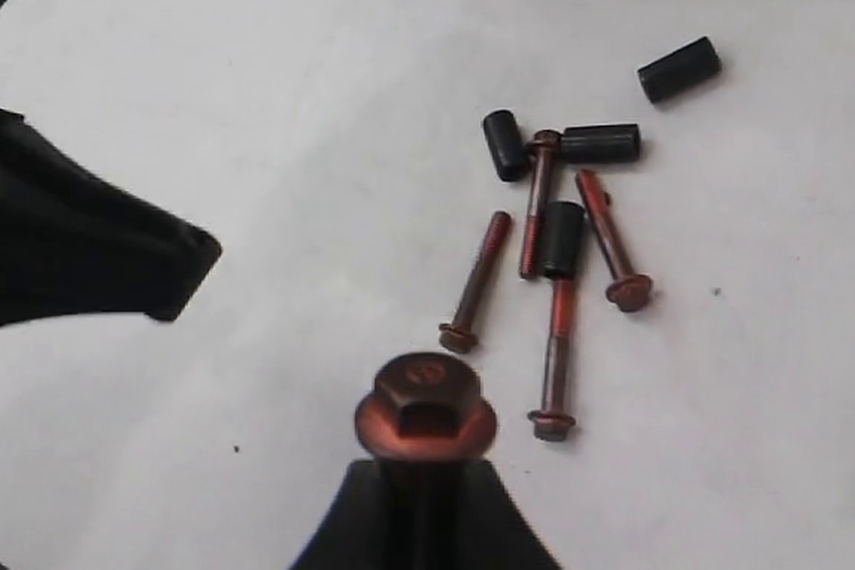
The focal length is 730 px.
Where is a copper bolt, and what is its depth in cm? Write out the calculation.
Location: (546, 142)
Endpoints: (521, 277), (546, 130)
Size in pixels = sqrt((546 - 521)**2 + (277 - 130)**2) = 149 px
Physical size ~ 7.2 cm
Distance from the camera = focal length * physical size / size in pixels = 730 * 7.2 / 149 = 35.3 cm
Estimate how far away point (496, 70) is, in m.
0.40
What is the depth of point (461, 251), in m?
0.37
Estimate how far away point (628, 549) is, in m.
0.29
